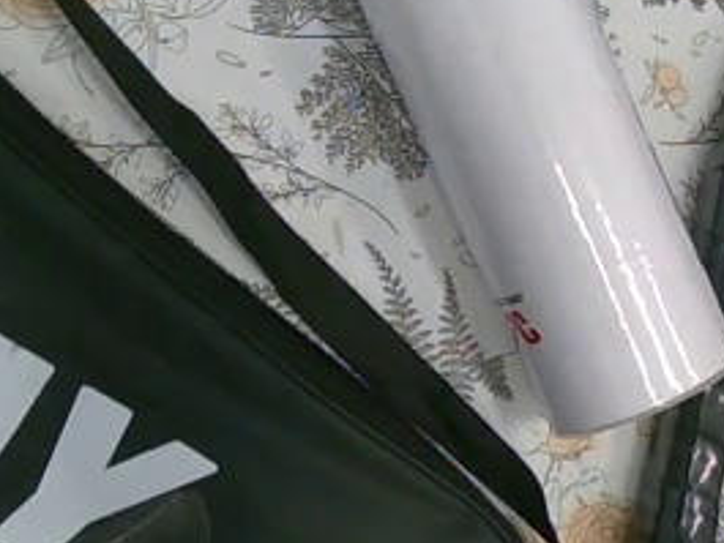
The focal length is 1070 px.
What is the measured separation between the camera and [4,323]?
0.311 meters

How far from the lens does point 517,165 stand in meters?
0.306

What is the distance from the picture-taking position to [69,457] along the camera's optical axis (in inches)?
12.13

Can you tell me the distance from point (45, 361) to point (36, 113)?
0.070m

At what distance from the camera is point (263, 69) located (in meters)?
0.347

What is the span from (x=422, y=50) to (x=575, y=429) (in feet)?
0.394

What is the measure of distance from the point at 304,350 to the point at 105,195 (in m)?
0.072

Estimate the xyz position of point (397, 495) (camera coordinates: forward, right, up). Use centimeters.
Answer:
(32.7, 1.1, -6.9)

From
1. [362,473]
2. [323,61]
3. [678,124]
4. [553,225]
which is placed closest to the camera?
[553,225]

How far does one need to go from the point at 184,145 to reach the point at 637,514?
194 millimetres

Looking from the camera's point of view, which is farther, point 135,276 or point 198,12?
point 198,12

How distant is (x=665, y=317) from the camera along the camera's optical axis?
0.302 m

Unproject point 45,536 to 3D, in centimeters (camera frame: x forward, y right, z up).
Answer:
(30.2, -8.6, -7.3)

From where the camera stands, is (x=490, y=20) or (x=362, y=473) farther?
(x=362, y=473)

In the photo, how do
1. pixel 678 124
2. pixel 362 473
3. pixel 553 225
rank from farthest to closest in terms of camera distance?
pixel 678 124
pixel 362 473
pixel 553 225

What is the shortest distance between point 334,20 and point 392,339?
10.4 cm

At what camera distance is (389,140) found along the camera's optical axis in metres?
0.356

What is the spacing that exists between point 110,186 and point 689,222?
0.659ft

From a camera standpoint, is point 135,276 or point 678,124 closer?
point 135,276

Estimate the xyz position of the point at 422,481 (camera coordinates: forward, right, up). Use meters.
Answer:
(0.329, 0.019, -0.066)

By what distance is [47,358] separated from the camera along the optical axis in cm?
31.2

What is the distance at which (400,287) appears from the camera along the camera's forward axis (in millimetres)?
351

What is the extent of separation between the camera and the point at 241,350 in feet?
1.057
